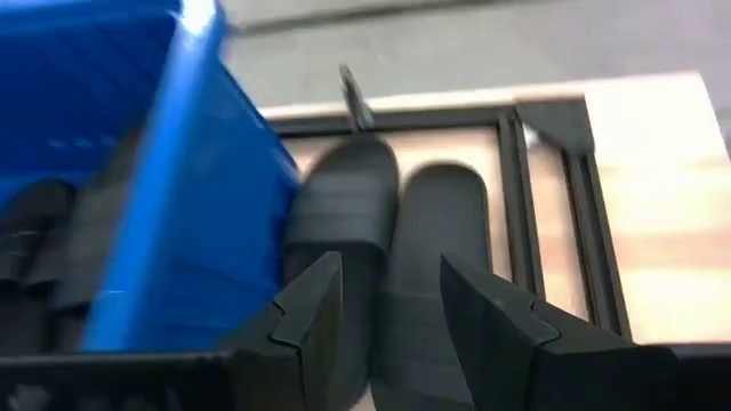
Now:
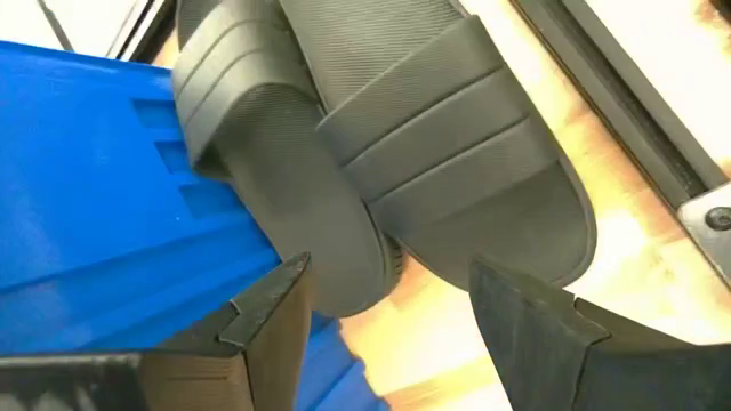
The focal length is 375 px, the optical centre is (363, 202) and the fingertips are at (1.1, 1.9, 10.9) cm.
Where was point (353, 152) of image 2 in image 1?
[389, 319]
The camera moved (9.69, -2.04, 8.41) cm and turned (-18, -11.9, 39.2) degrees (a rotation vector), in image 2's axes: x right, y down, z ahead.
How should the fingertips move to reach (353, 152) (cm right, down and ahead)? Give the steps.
In image 1: (389, 319)
Lens distortion: small
Without the rotation = (389, 319) rotated by (18, 11.9, -39.2) degrees = (493, 139)
Parallax in x = 493 - 353 = 140 px
Pixels from centre = 493 - 363 = 130 px
Depth = (focal length * move right - pixels from centre * move ahead) / parallax = (375 * 9.69 - 130 * 8.41) / 140 = (3633.75 - 1093.3) / 140 = 2540.45 / 140 = 18.1 cm
Right of the camera = (x - centre x) * depth / focal length = (353 - 363) * 18.1 / 375 = -0.5 cm
Down from the camera = (y - centre y) * depth / focal length = (152 - 202) * 18.1 / 375 = -2.4 cm
Offset = (right, down, depth) - fingertips = (-0.5, -2.4, 18.1) - (1.1, 1.9, 10.9) = (-1.6, -4.3, 7.2) cm
Would closing now pinch that exact spot? no
